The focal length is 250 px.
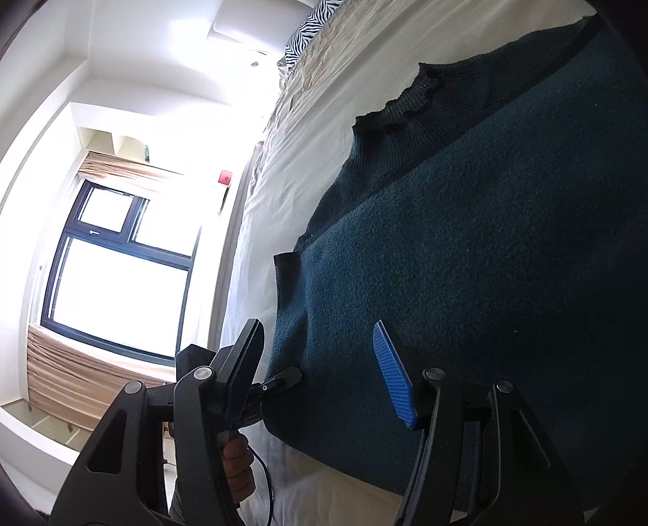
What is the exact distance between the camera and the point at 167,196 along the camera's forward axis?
227.2 centimetres

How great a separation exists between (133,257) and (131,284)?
0.926 feet

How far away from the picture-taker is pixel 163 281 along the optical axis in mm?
2241

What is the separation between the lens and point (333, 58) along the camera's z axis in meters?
0.49

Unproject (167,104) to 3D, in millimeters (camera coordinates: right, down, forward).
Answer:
(-1300, -1369, 1566)

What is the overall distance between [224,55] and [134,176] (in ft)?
5.17

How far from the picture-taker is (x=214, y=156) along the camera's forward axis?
2077 mm

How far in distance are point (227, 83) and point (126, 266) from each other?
202.4 cm

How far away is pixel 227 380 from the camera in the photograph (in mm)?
75

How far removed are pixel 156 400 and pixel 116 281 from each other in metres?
2.74

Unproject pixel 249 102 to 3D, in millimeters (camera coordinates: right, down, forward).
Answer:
(-602, -1426, 1854)

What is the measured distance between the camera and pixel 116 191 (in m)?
2.08

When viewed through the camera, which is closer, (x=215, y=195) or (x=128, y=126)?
(x=128, y=126)

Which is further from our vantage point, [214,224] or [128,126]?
[214,224]

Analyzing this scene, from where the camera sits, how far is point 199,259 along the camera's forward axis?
2304 millimetres

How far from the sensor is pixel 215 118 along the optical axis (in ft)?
6.01

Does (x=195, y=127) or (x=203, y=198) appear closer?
(x=195, y=127)
